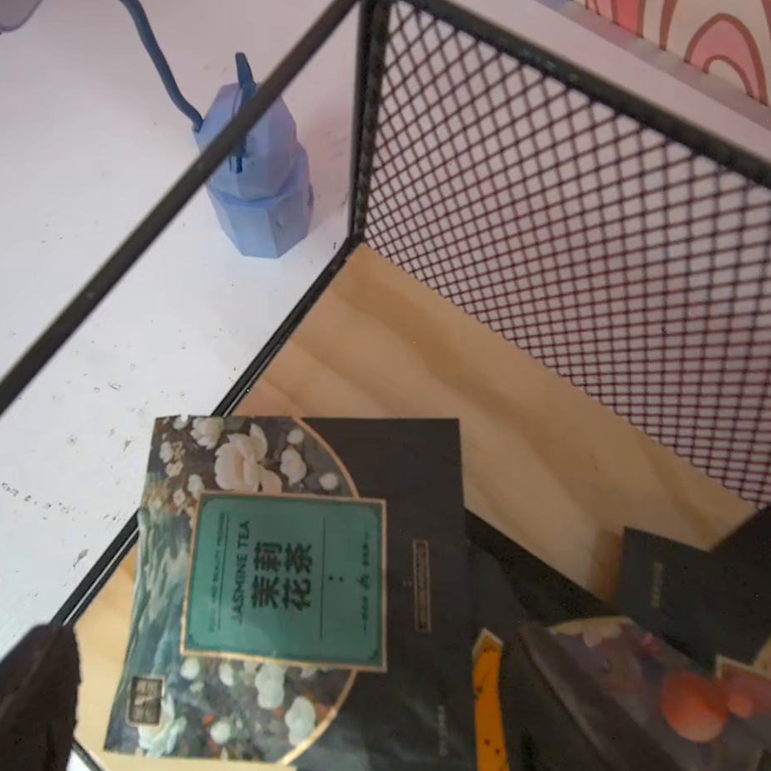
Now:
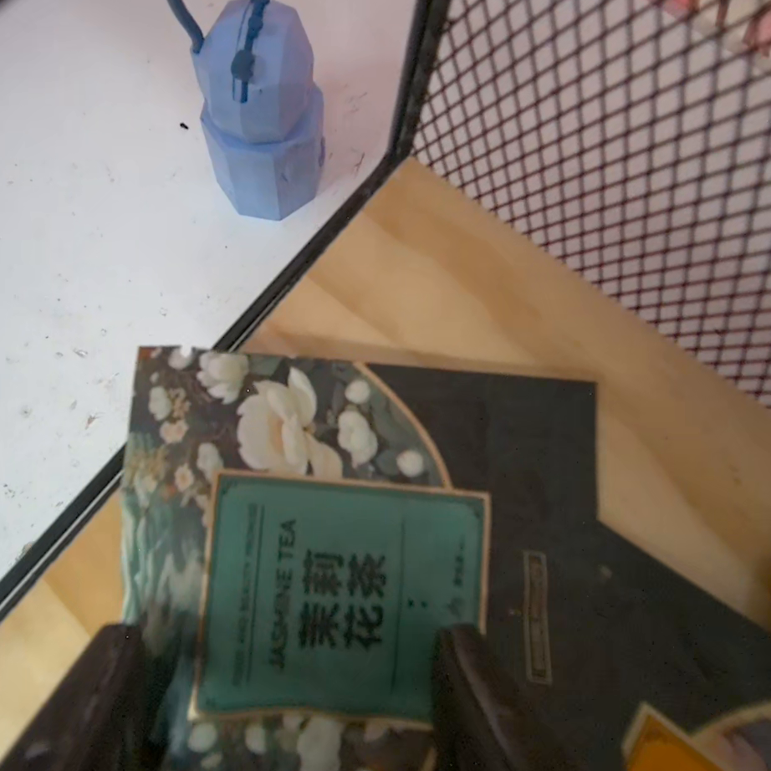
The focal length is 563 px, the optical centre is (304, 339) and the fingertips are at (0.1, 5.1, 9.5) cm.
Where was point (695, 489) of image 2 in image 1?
[568, 479]
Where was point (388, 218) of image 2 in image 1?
[347, 292]
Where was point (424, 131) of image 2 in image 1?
[371, 227]
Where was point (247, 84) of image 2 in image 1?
[241, 159]
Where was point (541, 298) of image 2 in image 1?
[460, 345]
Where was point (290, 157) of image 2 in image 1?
[282, 208]
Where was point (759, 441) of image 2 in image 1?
[613, 440]
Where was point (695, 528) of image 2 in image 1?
[568, 506]
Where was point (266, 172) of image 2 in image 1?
[262, 223]
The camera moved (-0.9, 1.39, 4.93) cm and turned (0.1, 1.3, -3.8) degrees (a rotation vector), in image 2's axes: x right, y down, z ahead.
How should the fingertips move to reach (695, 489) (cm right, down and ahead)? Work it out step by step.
Same point in image 1: (568, 479)
Lens distortion: small
Corrected for the turn = (568, 479) rotated by (-0.1, -1.3, 3.8) degrees = (543, 495)
Disparity in x = 543 - 695 = -152 px
Pixels from centre = 543 - 304 = 239 px
Depth = (focal length * move right - pixels from centre * move ahead) / disparity = (563 * (-0.9) - 239 * 4.93) / (-152) = (-506.7 - 1178.27) / (-152) = -1684.97 / (-152) = 11.1 cm
Right of the camera ≈ 7.7 cm
Down from the camera ≈ 2.8 cm
Offset = (right, down, depth) - fingertips = (7.7, 2.8, 11.1) - (0.1, 5.1, 9.5) = (7.6, -2.3, 1.6) cm
Between the fingers? no
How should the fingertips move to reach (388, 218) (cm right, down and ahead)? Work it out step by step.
Same point in image 1: (347, 292)
Lens distortion: small
Corrected for the turn = (347, 292) rotated by (-0.1, -1.3, 3.8) degrees = (337, 296)
Disparity in y = 296 - 218 = 78 px
Pixels from centre = 296 - 339 = -43 px
Depth = (focal length * move down - pixels from centre * move ahead) / disparity = (563 * 1.39 - (-43) * 4.93) / 78 = (782.57 - (-211.99)) / 78 = 994.56 / 78 = 12.8 cm
Right of the camera ≈ 1.9 cm
Down from the camera ≈ -2.6 cm
Offset = (right, down, depth) - fingertips = (1.9, -2.6, 12.8) - (0.1, 5.1, 9.5) = (1.8, -7.7, 3.3) cm
Between the fingers? no
